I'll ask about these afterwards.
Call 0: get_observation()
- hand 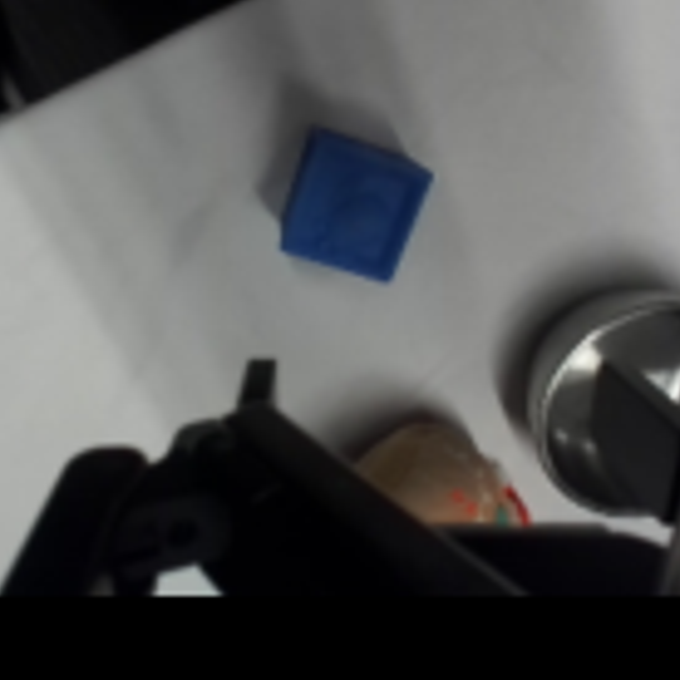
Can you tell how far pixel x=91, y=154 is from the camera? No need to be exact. 293mm
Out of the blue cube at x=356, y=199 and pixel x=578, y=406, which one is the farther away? pixel x=578, y=406
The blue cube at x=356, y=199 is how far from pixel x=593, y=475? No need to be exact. 228mm
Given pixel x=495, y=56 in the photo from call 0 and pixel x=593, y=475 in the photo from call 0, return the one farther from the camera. pixel x=593, y=475 in the photo from call 0
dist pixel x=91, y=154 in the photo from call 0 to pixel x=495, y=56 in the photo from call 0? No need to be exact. 211mm
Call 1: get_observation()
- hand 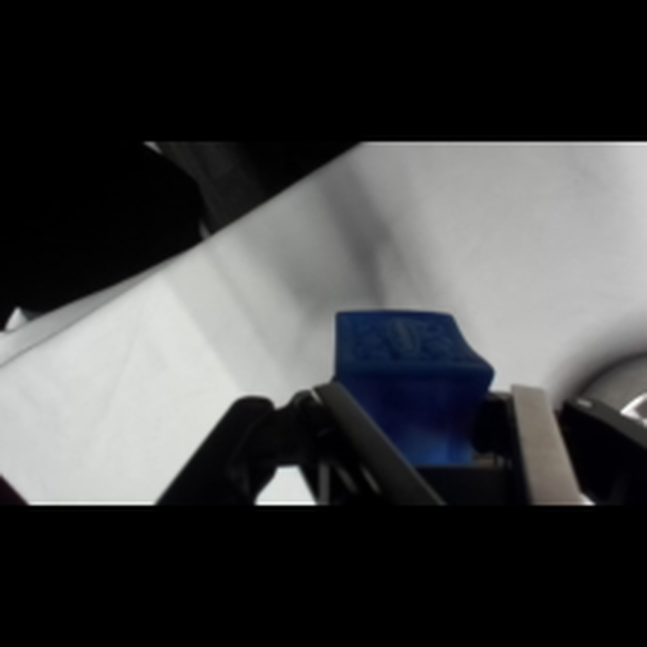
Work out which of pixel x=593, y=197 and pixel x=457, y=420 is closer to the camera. pixel x=457, y=420
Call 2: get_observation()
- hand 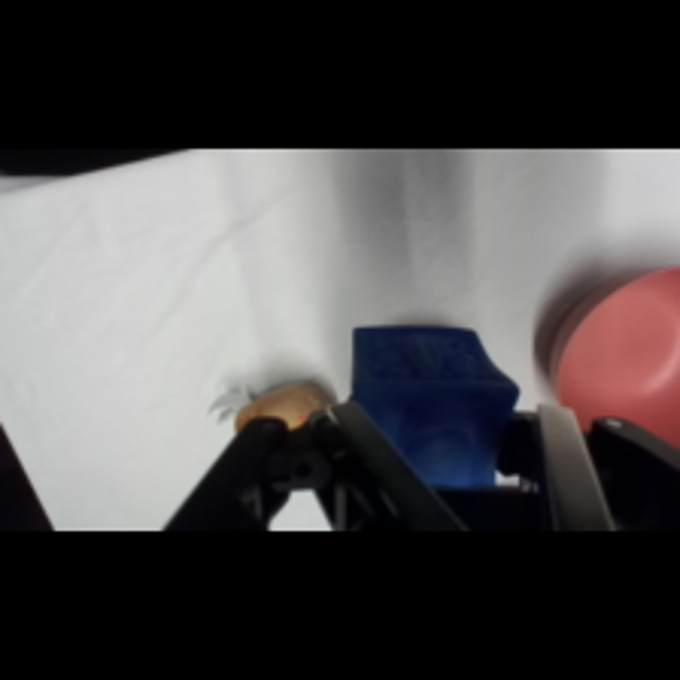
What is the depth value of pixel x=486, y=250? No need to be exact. 345mm
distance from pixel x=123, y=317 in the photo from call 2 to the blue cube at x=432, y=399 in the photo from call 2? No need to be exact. 393mm
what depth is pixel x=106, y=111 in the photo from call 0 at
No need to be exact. 286mm
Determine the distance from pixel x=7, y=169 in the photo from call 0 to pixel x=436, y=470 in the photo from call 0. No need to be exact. 268mm
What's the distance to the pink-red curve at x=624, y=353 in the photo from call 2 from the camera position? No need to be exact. 356mm
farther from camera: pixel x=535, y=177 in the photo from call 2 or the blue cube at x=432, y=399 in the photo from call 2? pixel x=535, y=177 in the photo from call 2
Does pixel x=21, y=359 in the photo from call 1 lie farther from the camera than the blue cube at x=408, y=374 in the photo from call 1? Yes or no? yes
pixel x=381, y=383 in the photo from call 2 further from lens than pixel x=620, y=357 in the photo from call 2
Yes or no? no
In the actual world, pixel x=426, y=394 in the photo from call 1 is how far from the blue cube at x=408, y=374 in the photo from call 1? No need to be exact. 10mm
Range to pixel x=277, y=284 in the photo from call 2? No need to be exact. 374mm
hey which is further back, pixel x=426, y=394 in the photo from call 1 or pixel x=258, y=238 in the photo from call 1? pixel x=258, y=238 in the photo from call 1
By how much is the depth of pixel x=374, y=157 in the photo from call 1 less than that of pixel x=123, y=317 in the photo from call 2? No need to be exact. 178mm
